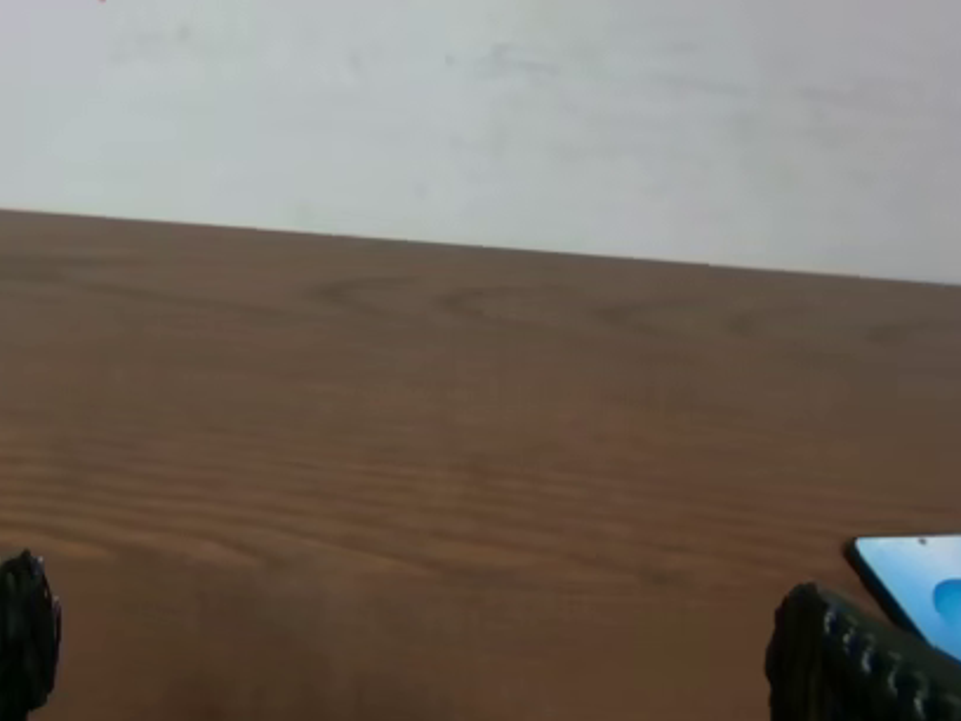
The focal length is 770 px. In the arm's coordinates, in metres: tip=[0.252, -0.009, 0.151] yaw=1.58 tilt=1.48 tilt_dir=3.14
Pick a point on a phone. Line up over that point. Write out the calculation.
Phone: pixel (950, 585)
Going straight down, the gripper lands: below the image
Offset right in the image ≈ 0.250 m
Offset up in the image ≈ 0.166 m
Image right, in the arm's axes = (cos(yaw), sin(yaw)) = (cos(1.58), sin(1.58)) = (-0.009, 1.000)
Image up, in the arm's axes = (-sin(yaw), cos(yaw)) = (-1.000, -0.009)
Move = offset right × image right + offset up × image up = 0.250 × (-0.009, 1.000) + 0.166 × (-1.000, -0.009) = (-0.168, 0.249) m
Goal = tip + move = (0.252, -0.009) + (-0.168, 0.249) = (0.084, 0.240) m
Distance to move = √((-0.168)² + 0.249²) = 0.300 m
Lined up before moving (within 0.02 m)? 0.300 ≥ 0.02, so no
